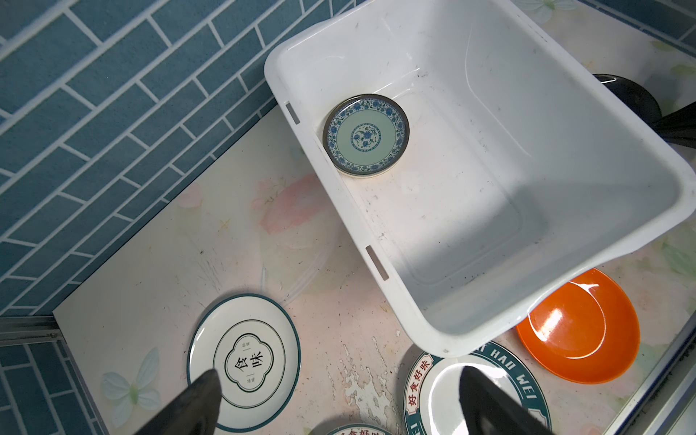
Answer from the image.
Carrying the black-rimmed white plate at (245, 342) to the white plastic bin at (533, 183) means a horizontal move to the right in the frame.
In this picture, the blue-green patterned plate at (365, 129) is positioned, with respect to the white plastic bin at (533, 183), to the left.
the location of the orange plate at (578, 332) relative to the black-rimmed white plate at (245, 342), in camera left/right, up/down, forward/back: 48 cm to the right, 3 cm up and 5 cm back
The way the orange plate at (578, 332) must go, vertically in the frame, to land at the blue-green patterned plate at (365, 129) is up.
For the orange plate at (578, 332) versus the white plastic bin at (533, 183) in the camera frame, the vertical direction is down.
